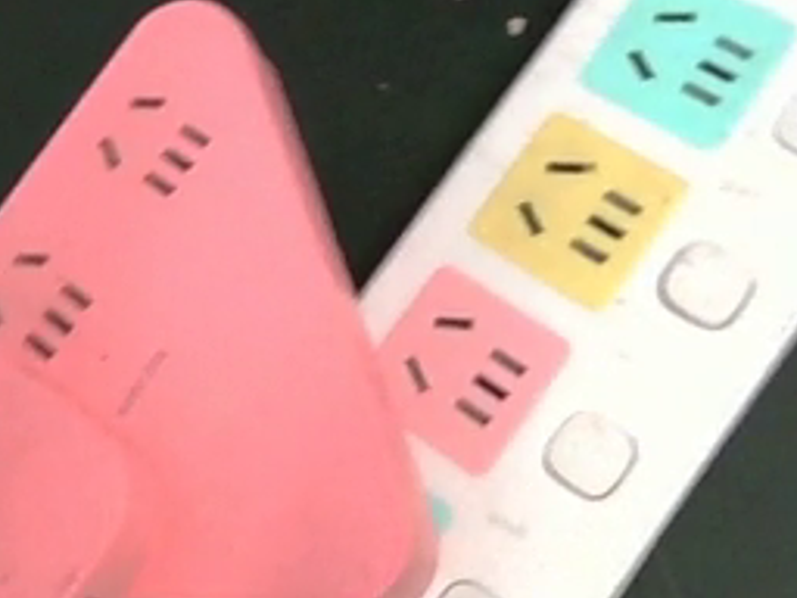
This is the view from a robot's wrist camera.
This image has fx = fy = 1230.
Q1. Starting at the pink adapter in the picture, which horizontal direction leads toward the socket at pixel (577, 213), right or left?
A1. right

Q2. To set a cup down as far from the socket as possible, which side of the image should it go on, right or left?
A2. left

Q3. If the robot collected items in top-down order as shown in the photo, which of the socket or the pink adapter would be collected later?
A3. the pink adapter

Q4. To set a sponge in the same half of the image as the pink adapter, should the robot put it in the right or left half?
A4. left

